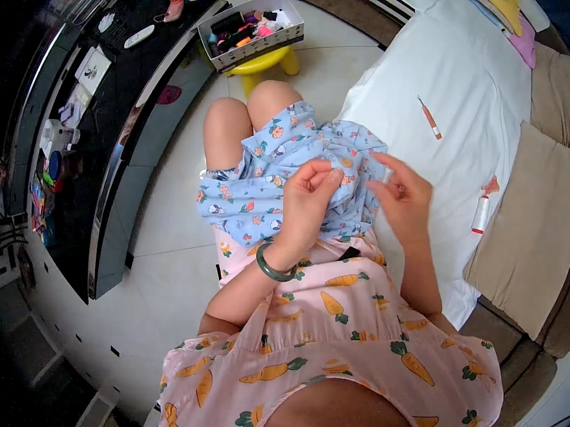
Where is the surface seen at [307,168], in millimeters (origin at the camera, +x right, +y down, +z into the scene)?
(29, -57, 279)

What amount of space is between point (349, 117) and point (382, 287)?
38.1 cm

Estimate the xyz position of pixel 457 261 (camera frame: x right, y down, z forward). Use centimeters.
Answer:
(50.9, 15.1, 49.6)

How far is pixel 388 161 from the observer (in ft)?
0.749

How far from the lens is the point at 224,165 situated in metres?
0.399

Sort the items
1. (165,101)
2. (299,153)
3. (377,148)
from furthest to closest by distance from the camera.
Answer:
1. (165,101)
2. (377,148)
3. (299,153)

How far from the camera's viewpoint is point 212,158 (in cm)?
40.3

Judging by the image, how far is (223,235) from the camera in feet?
1.507

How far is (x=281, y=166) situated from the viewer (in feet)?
1.345

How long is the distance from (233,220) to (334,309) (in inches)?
9.28

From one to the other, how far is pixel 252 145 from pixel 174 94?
0.783m

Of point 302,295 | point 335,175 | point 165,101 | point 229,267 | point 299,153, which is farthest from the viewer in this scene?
point 165,101

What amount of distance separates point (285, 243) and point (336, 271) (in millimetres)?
134

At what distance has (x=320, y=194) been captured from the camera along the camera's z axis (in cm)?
27.3

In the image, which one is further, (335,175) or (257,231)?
(257,231)

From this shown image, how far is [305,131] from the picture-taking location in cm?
37.0

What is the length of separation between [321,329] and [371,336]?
0.229 feet

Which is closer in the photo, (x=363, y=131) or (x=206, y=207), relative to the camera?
(x=206, y=207)

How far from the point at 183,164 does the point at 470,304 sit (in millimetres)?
1265

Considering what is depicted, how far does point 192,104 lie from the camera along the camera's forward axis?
30.53 inches

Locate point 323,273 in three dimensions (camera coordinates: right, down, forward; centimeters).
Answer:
(6.5, 10.4, 36.6)

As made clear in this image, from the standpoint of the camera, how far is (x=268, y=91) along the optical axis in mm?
371

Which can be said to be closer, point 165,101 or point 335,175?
point 335,175
